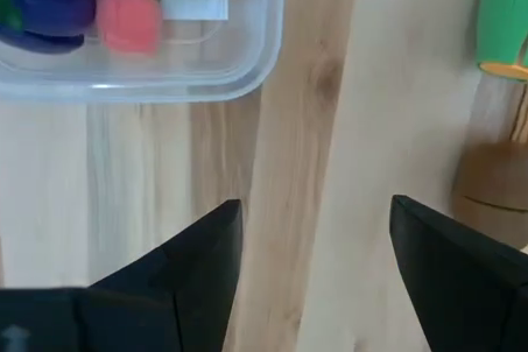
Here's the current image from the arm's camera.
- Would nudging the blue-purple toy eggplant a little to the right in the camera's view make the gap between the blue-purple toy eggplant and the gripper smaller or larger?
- smaller
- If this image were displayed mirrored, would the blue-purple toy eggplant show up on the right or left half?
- right
